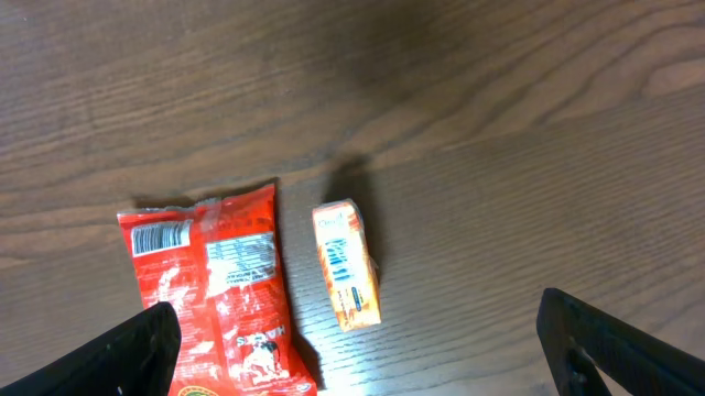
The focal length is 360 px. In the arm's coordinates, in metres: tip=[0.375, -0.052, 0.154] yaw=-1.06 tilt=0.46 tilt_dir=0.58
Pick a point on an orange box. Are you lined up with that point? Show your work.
Orange box: at (344, 256)
Where the gripper would land: (356, 262)
Error right in the picture ≈ -0.007 m
Error up in the picture ≈ 0.003 m
Picture right, in the arm's axes = (cos(yaw), sin(yaw)) = (cos(-1.06), sin(-1.06)) = (0.489, -0.872)
Picture up, in the arm's axes = (-sin(yaw), cos(yaw)) = (0.872, 0.489)
Move = error right * picture right + error up * picture up = -0.007 * (0.489, -0.872) + 0.003 * (0.872, 0.489) = (-0.001, 0.008) m
Goal = tip + move = (0.375, -0.052) + (-0.001, 0.008) = (0.374, -0.044) m
Length of the move = sqrt((-0.001)^2 + 0.008^2) = 0.008 m
Lined up (within 0.02 m)? 0.008 < 0.02, so yes
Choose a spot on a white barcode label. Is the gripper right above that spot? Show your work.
White barcode label: at (158, 237)
Where the gripper would land: (356, 262)
Error right in the picture ≈ -0.132 m
Error up in the picture ≈ 0.011 m
Picture right, in the arm's axes = (cos(yaw), sin(yaw)) = (cos(-1.06), sin(-1.06)) = (0.489, -0.872)
Picture up, in the arm's axes = (-sin(yaw), cos(yaw)) = (0.872, 0.489)
Move = error right * picture right + error up * picture up = -0.132 * (0.489, -0.872) + 0.011 * (0.872, 0.489) = (-0.055, 0.120) m
Goal = tip + move = (0.375, -0.052) + (-0.055, 0.120) = (0.320, 0.068) m
Length of the move = sqrt((-0.055)^2 + 0.120^2) = 0.132 m
Lined up (within 0.02 m)? 0.132 >= 0.02, so no
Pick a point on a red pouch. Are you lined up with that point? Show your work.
Red pouch: at (202, 246)
Where the gripper would land: (356, 262)
Error right in the picture ≈ -0.100 m
Error up in the picture ≈ 0.006 m
Picture right, in the arm's axes = (cos(yaw), sin(yaw)) = (cos(-1.06), sin(-1.06)) = (0.489, -0.872)
Picture up, in the arm's axes = (-sin(yaw), cos(yaw)) = (0.872, 0.489)
Move = error right * picture right + error up * picture up = -0.100 * (0.489, -0.872) + 0.006 * (0.872, 0.489) = (-0.044, 0.090) m
Goal = tip + move = (0.375, -0.052) + (-0.044, 0.090) = (0.331, 0.038) m
Length of the move = sqrt((-0.044)^2 + 0.090^2) = 0.100 m
Lined up (within 0.02 m)? 0.100 >= 0.02, so no
